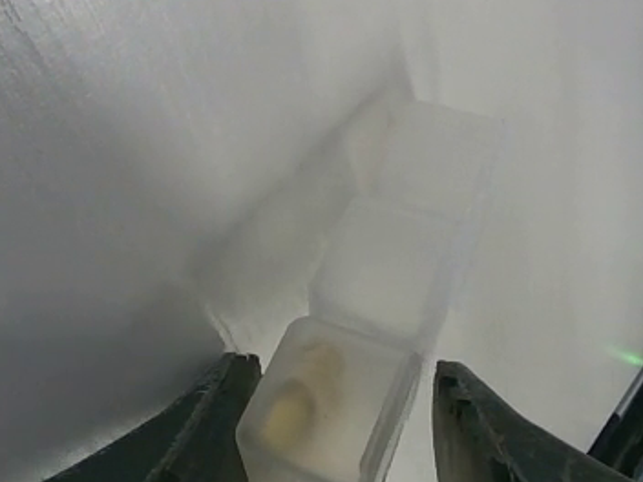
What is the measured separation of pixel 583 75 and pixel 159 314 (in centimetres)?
16.3

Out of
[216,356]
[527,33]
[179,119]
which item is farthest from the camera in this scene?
[527,33]

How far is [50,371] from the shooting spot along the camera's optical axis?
11.7 centimetres

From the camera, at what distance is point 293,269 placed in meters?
0.153

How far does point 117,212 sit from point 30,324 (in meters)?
0.022

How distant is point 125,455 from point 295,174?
0.229 feet

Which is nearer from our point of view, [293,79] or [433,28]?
[293,79]

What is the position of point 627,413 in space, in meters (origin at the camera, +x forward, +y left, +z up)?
(0.442, -0.196, -0.110)

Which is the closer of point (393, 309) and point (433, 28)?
point (393, 309)

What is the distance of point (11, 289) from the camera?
10.8 cm

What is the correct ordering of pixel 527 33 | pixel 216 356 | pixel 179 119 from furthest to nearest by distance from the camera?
pixel 527 33 > pixel 216 356 > pixel 179 119

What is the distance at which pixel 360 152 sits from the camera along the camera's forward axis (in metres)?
0.157

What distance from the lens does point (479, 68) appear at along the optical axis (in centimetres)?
18.1

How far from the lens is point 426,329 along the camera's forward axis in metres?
0.138

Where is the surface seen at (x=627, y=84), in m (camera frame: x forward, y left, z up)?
(0.258, -0.111, 0.057)

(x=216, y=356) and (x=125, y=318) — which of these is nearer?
(x=125, y=318)

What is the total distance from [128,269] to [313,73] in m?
0.050

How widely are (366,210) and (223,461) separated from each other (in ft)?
0.216

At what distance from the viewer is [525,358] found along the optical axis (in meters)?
0.276

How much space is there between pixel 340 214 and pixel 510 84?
0.071 meters

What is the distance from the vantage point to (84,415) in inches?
4.92

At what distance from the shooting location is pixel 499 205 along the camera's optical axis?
21.4 cm

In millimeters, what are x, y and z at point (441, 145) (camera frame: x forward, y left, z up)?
(160, -27, 21)
